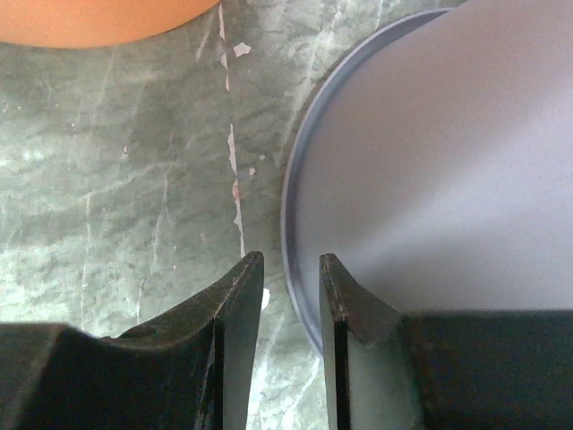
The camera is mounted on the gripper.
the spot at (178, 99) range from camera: 18.5 centimetres
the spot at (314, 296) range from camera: 20.2 centimetres
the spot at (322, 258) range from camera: 13.6 centimetres
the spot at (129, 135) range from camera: 18.0 centimetres
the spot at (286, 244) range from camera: 20.2 centimetres
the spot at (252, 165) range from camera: 19.7 centimetres
